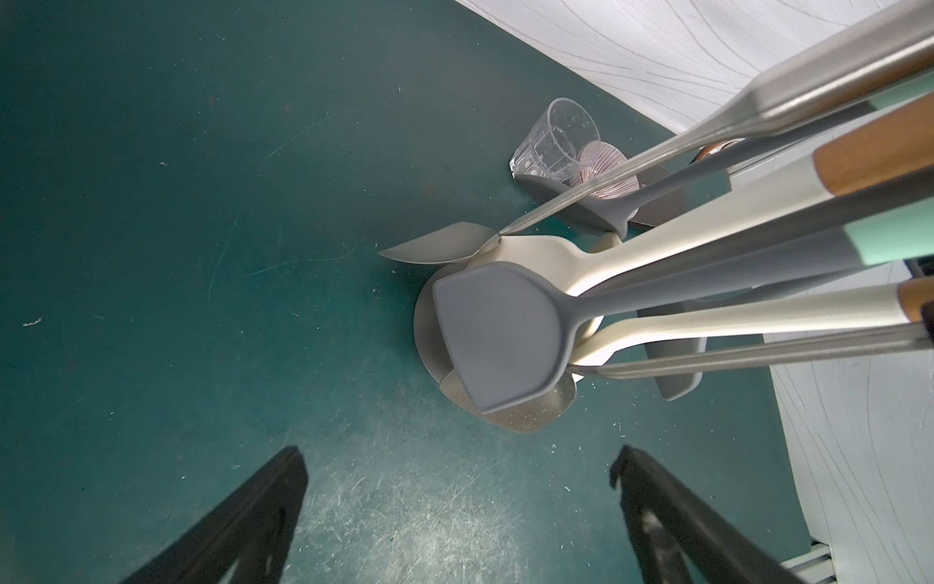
Q1. What translation, sideways and vertical only, points the jaws at the brown wooden handle located at (841, 159) (centimetres)?
A1. 10.4 centimetres to the right and 7.6 centimetres up to line up with the brown wooden handle located at (841, 159).

Q2. Does the spatula located at (796, 94) lie closer than 32 centimetres to the tips of the claw?
A2. yes

Q3. How far forward must the end effector still travel before its fingertips draw level with the brown wooden handle located at (841, 159) (centimetres)?
A3. That'd be 3.2 centimetres.

